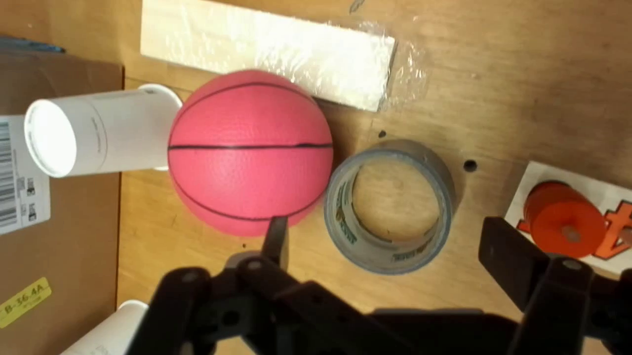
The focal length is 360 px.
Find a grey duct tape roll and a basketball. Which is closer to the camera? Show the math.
Grey duct tape roll: pixel (385, 257), depth ≈ 27.5 cm
Basketball: pixel (251, 154), depth ≈ 21.9 cm
Depths: 21.9 < 27.5
Closer to the camera: basketball
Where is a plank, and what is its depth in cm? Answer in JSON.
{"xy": [218, 37], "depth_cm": 29.4}
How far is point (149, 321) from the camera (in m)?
0.089
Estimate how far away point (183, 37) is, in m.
0.303
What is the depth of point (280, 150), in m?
0.224
